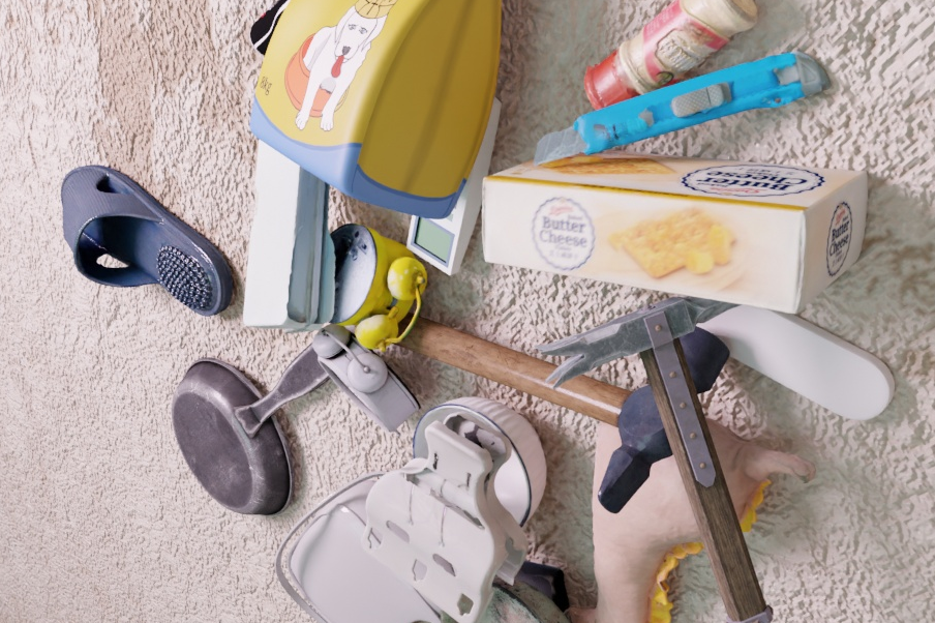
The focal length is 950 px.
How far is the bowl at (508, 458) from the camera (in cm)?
76.6
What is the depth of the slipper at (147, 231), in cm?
96.5
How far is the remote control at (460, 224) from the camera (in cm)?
71.0
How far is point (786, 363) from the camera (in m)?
0.600
